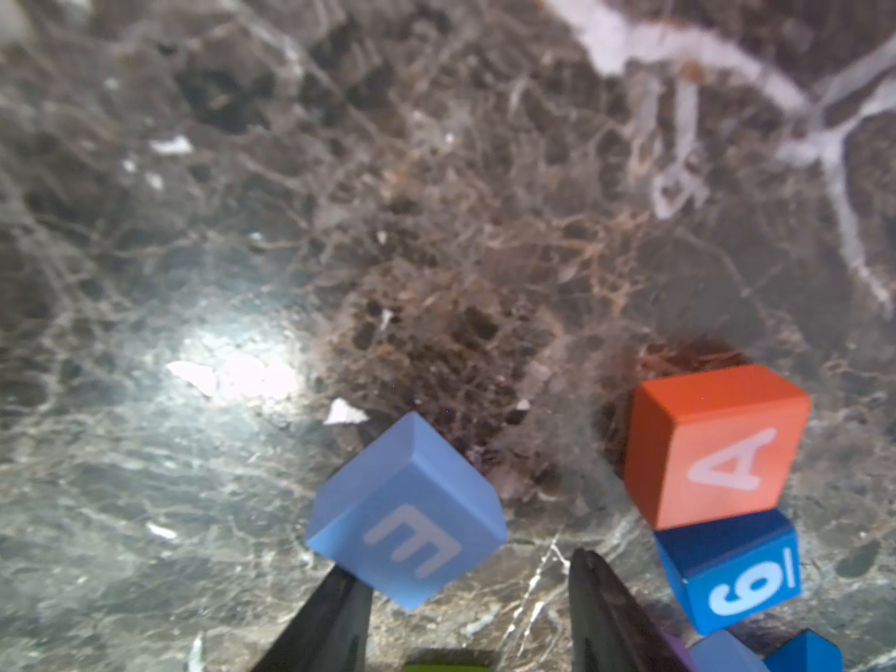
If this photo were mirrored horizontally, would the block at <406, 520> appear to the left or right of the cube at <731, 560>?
Right.

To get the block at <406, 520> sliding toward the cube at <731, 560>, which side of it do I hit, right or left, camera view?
Left.

